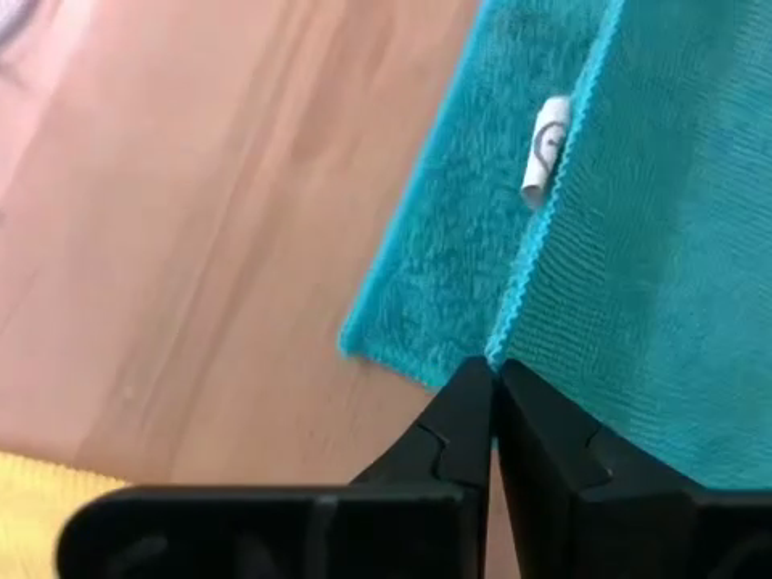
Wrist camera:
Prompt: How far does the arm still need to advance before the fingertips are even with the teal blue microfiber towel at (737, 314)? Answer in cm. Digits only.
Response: 2.4

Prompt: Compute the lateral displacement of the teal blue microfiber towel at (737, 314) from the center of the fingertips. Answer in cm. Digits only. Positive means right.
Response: 6.1

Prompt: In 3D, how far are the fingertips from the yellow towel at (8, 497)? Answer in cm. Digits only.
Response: 11.4

